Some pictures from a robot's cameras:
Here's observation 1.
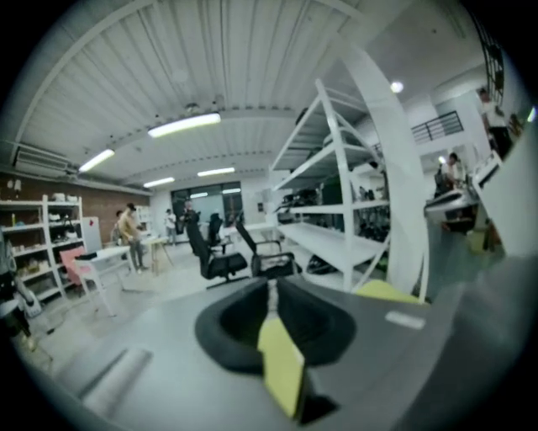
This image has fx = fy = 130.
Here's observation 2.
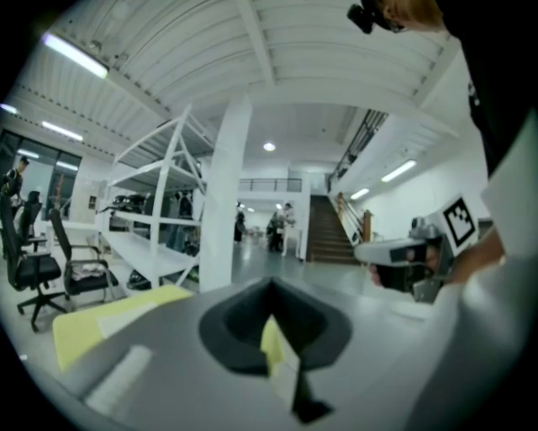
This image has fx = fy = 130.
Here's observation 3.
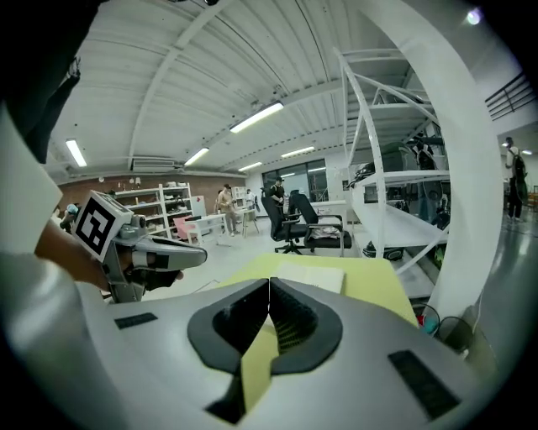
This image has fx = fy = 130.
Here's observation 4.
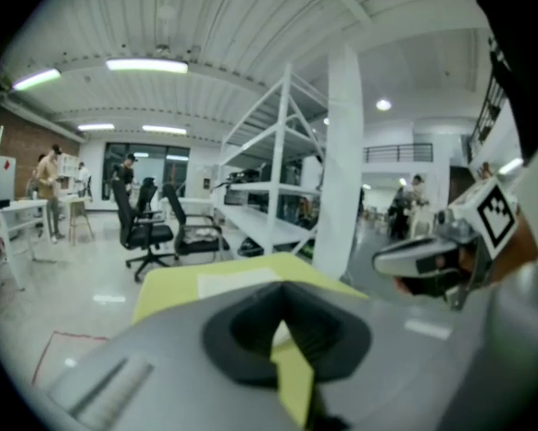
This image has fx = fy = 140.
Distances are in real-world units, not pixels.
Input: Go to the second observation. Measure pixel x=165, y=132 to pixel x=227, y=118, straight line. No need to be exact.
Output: 0.7 m
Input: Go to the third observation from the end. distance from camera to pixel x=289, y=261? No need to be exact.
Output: 2.8 m
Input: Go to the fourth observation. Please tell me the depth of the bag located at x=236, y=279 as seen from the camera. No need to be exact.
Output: 0.4 m
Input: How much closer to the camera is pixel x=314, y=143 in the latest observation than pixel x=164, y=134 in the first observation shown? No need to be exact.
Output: 0.9 m
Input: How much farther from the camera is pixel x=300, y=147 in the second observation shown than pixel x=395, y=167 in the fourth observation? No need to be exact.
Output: 2.1 m
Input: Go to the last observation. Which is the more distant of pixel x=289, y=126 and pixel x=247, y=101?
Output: pixel x=247, y=101
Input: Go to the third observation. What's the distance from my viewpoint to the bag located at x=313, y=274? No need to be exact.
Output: 0.4 m
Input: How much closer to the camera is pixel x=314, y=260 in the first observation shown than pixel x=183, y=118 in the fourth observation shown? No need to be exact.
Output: 1.5 m
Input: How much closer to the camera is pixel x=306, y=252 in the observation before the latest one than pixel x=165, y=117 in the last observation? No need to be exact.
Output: 0.9 m
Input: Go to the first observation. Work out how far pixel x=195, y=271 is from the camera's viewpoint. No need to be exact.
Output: 2.3 m
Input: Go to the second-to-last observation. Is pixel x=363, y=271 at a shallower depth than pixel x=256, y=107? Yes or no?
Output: yes
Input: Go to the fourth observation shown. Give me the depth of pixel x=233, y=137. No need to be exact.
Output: 2.1 m
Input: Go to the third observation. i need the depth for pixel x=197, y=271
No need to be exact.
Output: 1.9 m
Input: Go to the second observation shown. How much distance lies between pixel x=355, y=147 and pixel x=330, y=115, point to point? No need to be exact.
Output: 2.0 m
